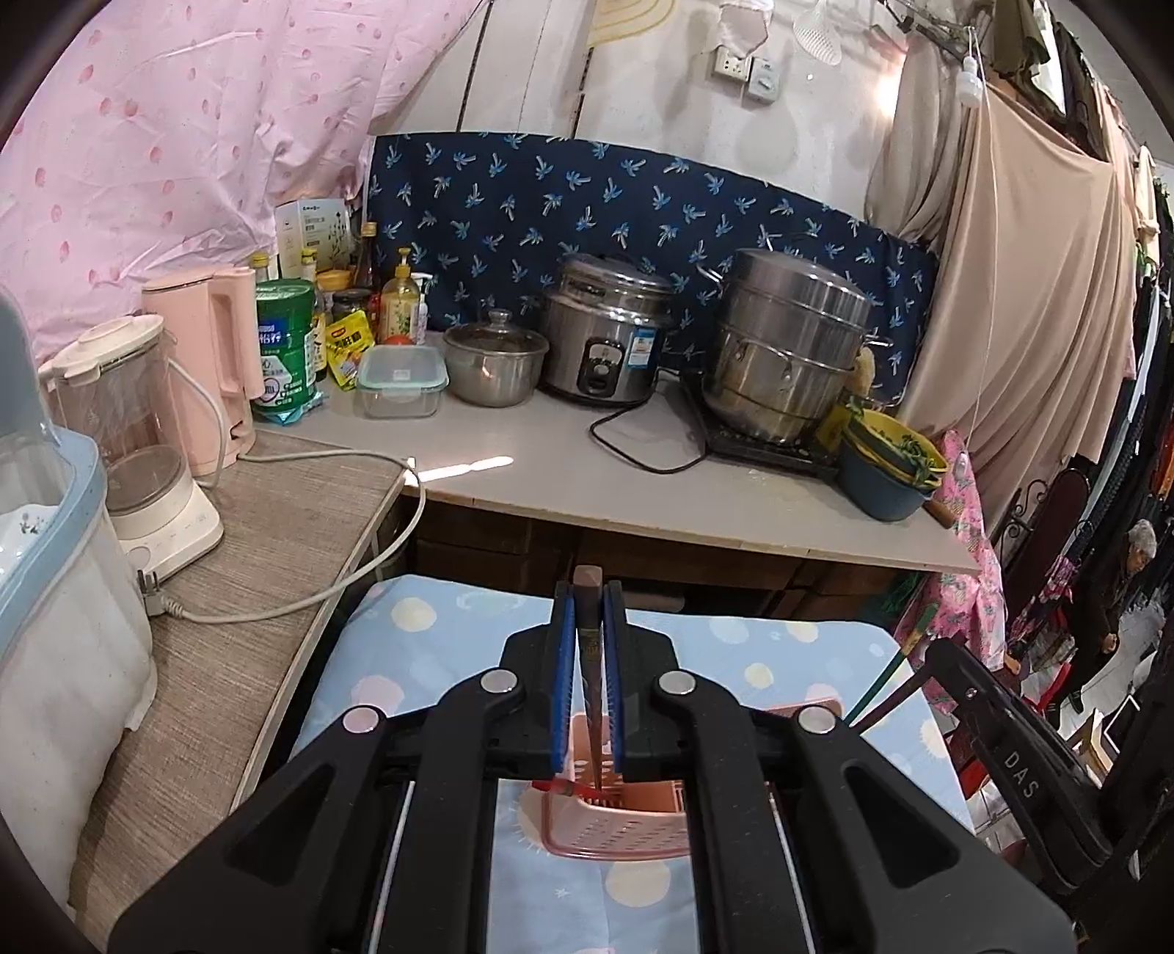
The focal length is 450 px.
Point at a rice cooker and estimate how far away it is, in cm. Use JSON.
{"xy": [605, 319], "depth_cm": 74.3}
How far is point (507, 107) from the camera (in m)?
0.816
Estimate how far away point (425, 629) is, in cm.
41.3
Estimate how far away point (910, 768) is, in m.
0.319
